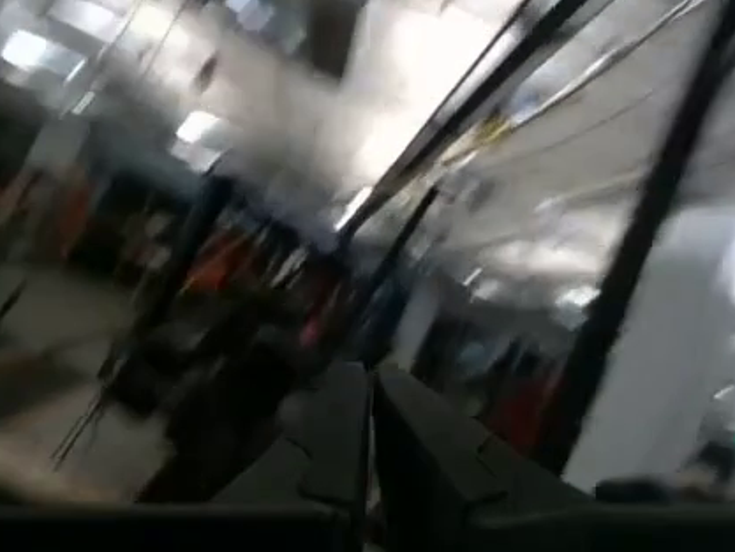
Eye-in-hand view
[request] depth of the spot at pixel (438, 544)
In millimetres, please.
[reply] roughly 67 mm
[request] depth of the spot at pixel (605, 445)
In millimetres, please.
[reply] roughly 3399 mm
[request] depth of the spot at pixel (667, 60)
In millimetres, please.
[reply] roughly 2515 mm
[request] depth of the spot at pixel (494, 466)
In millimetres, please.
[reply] roughly 67 mm
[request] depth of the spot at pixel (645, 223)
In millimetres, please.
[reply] roughly 720 mm
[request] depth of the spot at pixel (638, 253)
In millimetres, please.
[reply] roughly 716 mm
